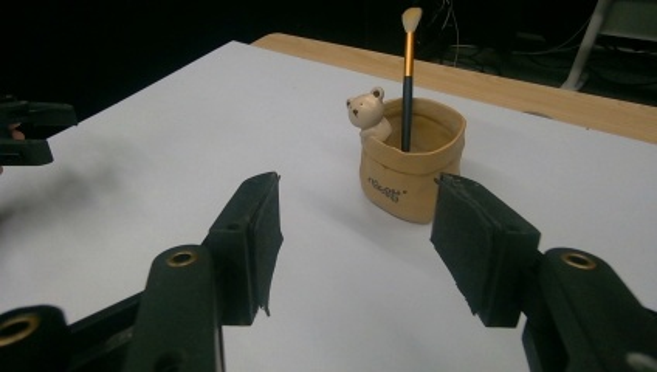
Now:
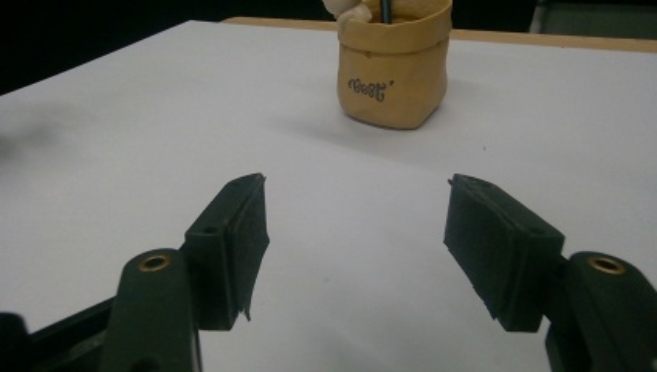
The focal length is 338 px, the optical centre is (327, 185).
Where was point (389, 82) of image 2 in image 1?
[403, 191]
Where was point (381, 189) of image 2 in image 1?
[387, 291]
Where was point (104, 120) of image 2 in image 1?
[157, 166]
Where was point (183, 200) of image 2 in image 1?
hidden
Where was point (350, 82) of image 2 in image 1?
[370, 180]
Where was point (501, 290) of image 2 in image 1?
on the gripper
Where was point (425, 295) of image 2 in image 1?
out of view
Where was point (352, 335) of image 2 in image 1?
out of view
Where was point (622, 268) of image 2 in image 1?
on the gripper
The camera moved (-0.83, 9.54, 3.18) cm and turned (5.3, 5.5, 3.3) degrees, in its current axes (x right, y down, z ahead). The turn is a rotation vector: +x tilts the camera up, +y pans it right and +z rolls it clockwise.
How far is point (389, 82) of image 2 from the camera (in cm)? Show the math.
Match in image 1: (403, 191)
Lens distortion: small
Corrected for the turn = (403, 191) rotated by (-5.3, -5.5, -3.3) degrees = (371, 219)
Parallax in y = 219 − 82 = 137 px
Pixels from centre = 219 − 185 = 34 px
Depth = (focal length × move down − pixels from centre × move ahead) / parallax = (338 × 9.54 − 34 × 3.18) / 137 = (3224.52 − 108.12) / 137 = 3116.4 / 137 = 22.7 cm
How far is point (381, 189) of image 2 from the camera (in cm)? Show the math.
Match in image 1: (387, 291)
Lens distortion: small
Corrected for the turn = (387, 291) rotated by (-5.3, -5.5, -3.3) degrees = (362, 322)
Parallax in y = 322 − 189 = 133 px
Pixels from centre = 322 − 185 = 137 px
Depth = (focal length × move down − pixels from centre × move ahead) / parallax = (338 × 9.54 − 137 × 3.18) / 133 = (3224.52 − 435.66) / 133 = 2788.86 / 133 = 21.0 cm
